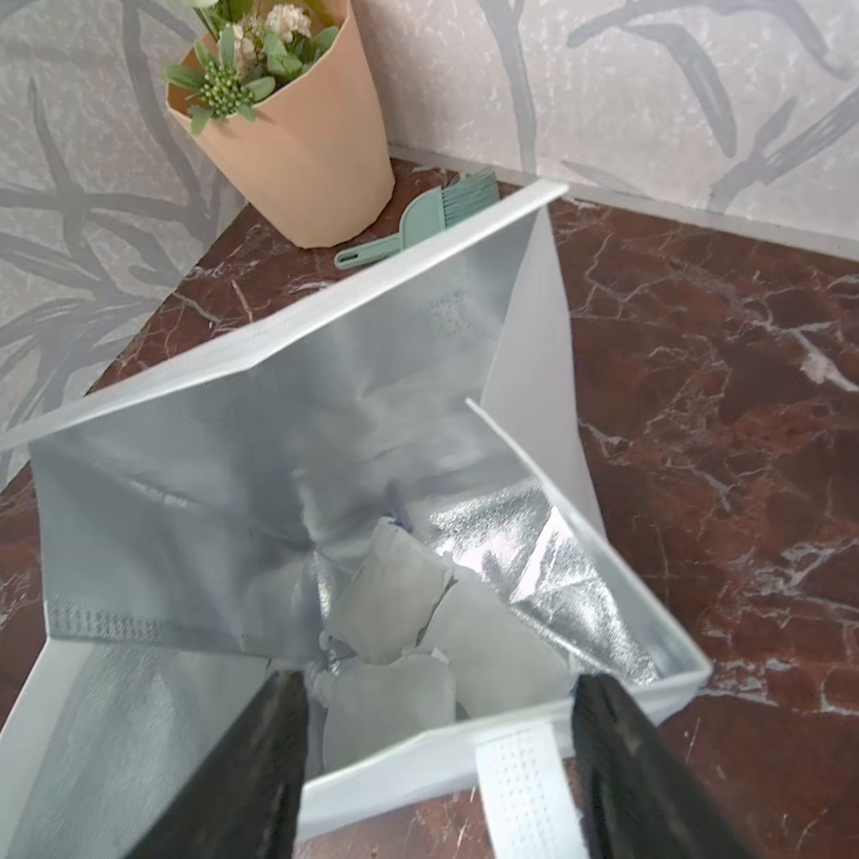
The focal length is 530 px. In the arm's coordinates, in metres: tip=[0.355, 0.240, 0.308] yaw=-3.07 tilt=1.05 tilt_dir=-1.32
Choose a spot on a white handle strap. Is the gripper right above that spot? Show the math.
White handle strap: at (525, 789)
Going straight down, the gripper lands at: (502, 711)
Offset right in the picture ≈ 0.006 m
Offset up in the picture ≈ -0.015 m
Picture right, in the arm's axes = (cos(yaw), sin(yaw)) = (cos(-3.07), sin(-3.07)) = (-0.997, -0.072)
Picture up, in the arm's axes = (-sin(yaw), cos(yaw)) = (0.072, -0.997)
Move = offset right × picture right + offset up × picture up = 0.006 × (-0.997, -0.072) + (-0.015) × (0.072, -0.997) = (-0.007, 0.015) m
Target = tip + move = (0.355, 0.240) + (-0.007, 0.015) = (0.348, 0.255) m
Distance to move = √((-0.007)² + 0.015²) = 0.017 m
Lined up (within 0.02 m)? 0.017 < 0.02, so yes
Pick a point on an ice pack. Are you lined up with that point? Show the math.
Ice pack: at (395, 601)
Going straight down, the gripper lands at: (502, 711)
Offset right in the picture ≈ -0.120 m
Offset up in the picture ≈ 0.077 m
Picture right, in the arm's axes = (cos(yaw), sin(yaw)) = (cos(-3.07), sin(-3.07)) = (-0.997, -0.072)
Picture up, in the arm's axes = (-sin(yaw), cos(yaw)) = (0.072, -0.997)
Move = offset right × picture right + offset up × picture up = -0.120 × (-0.997, -0.072) + 0.077 × (0.072, -0.997) = (0.125, -0.068) m
Target = tip + move = (0.355, 0.240) + (0.125, -0.068) = (0.480, 0.172) m
Distance to move = √(0.125² + (-0.068)²) = 0.142 m
Lined up (within 0.02 m)? 0.142 ≥ 0.02, so no
